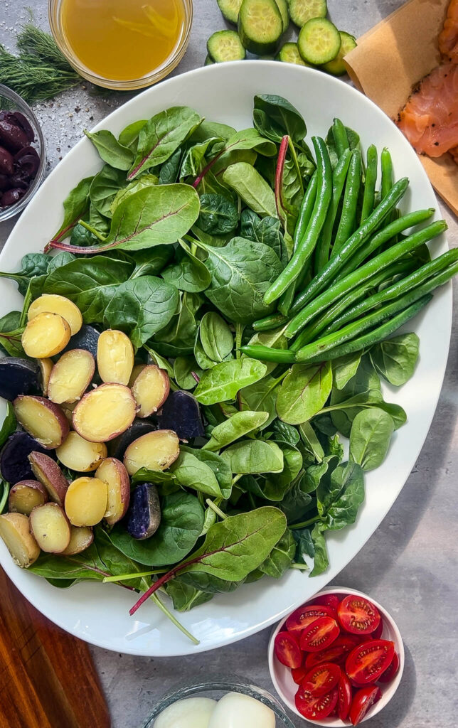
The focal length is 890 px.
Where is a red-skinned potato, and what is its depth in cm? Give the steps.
Position in the image: (115, 489)
Edges: (112, 457), (116, 522)
Size in pixels = √((116 − 112)² + (522 − 457)²) = 65 px
Physical size ≈ 4.1 cm
Distance = focal length × physical size ÷ size in pixels = 890 × 4.1 ÷ 65 = 56.1 cm
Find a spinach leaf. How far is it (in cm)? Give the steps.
Position in the image: (166, 534)
Edges: (128, 556), (203, 509)
Size in pixels = √((203 − 128)² + (556 − 509)²) = 89 px
Physical size ≈ 5.6 cm
Distance = focal length × physical size ÷ size in pixels = 890 × 5.6 ÷ 89 = 56.0 cm
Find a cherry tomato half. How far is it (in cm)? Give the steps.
Position in the image: (333, 651)
Edges: (306, 665), (358, 639)
Size in pixels = √((358 − 306)² + (665 − 639)²) = 58 px
Physical size ≈ 4.1 cm
Distance = focal length × physical size ÷ size in pixels = 890 × 4.1 ÷ 58 = 62.9 cm
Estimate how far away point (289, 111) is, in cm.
57.8
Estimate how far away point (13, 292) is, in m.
0.59
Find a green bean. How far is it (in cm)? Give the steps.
Position in the image: (311, 225)
Edges: (268, 304), (326, 147)
Size in pixels = √((326 − 268)² + (304 − 147)²) = 167 px
Physical size ≈ 10.6 cm
Distance = focal length × physical size ÷ size in pixels = 890 × 10.6 ÷ 167 = 56.5 cm
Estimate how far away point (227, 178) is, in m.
0.57
